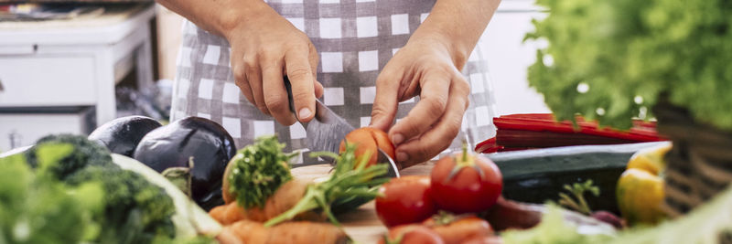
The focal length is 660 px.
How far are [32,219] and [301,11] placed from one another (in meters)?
1.29

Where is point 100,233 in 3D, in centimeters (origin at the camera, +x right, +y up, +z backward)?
(-28, -12, -70)

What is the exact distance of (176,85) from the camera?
1.97m

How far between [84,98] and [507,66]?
2519mm

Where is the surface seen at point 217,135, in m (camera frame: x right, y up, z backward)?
(-0.25, -0.02, -1.13)

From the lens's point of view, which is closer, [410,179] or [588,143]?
[410,179]

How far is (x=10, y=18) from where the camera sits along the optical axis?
321 cm

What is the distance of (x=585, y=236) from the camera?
2.40 ft

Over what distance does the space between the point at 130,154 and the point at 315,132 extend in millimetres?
360

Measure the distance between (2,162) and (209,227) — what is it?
0.30 m

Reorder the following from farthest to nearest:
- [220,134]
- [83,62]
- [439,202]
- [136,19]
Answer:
[136,19] > [83,62] > [220,134] > [439,202]

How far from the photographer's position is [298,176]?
1.35 m

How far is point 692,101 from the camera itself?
59 cm

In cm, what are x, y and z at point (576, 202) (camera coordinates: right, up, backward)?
(34, -13, -106)

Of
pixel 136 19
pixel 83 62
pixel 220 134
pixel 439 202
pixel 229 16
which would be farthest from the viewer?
pixel 136 19

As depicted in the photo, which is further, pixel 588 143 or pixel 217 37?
pixel 217 37

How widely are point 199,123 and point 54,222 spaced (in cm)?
56

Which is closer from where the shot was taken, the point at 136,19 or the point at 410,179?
the point at 410,179

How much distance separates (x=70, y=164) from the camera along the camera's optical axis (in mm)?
809

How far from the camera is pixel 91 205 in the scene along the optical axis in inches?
22.8

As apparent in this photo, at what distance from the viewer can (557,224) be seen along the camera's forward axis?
2.15ft

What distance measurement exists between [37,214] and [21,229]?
0.03 meters

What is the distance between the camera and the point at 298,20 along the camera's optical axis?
1.80m
